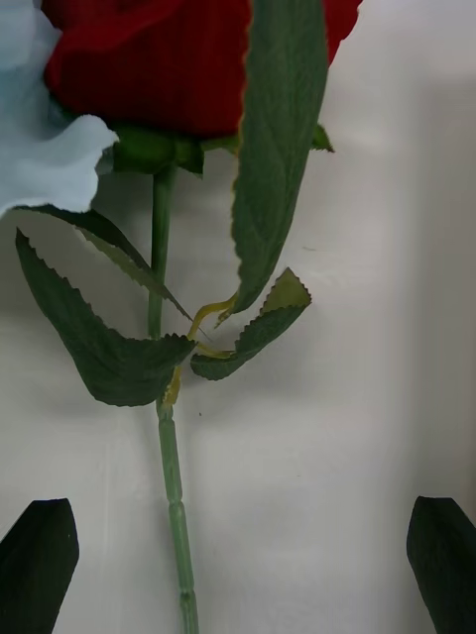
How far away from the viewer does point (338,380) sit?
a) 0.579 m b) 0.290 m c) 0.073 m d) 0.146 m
d)

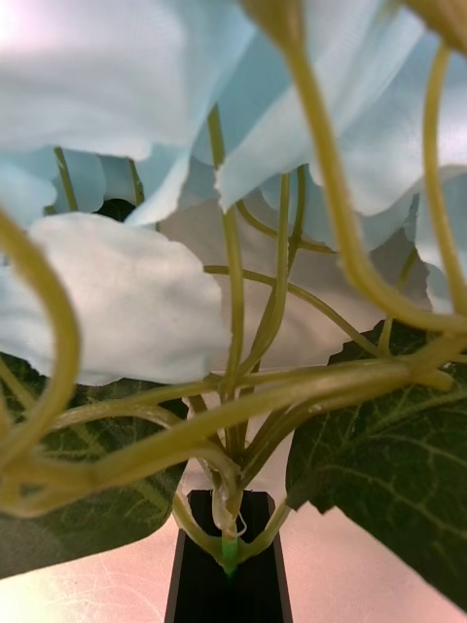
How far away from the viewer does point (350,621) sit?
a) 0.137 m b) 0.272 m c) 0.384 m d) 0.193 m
a)

